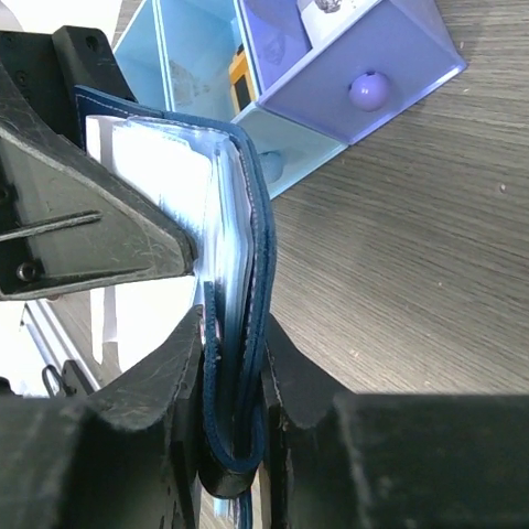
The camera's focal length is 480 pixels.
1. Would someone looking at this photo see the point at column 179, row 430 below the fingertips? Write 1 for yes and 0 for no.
1
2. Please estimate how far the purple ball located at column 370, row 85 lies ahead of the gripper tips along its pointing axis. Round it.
13 centimetres
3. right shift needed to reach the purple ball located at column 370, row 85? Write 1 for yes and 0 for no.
1
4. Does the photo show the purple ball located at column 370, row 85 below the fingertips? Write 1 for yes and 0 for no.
0
